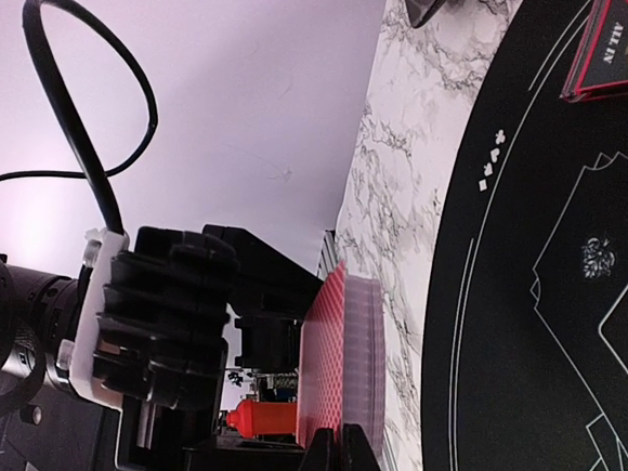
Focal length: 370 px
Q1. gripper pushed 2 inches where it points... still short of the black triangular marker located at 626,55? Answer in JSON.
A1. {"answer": true}

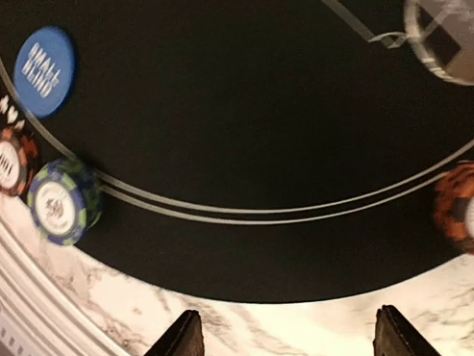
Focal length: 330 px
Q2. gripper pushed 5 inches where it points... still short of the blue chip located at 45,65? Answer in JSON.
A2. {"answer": false}

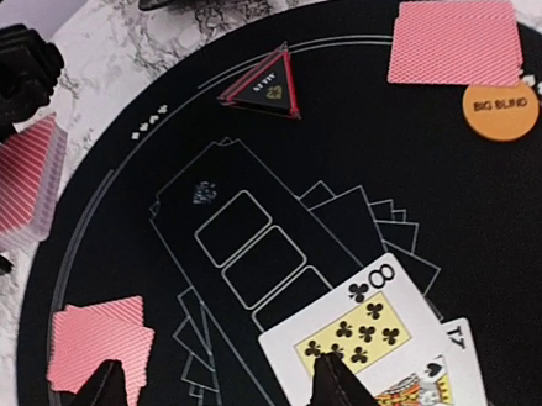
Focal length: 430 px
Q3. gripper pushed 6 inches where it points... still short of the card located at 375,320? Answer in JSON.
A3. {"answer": false}

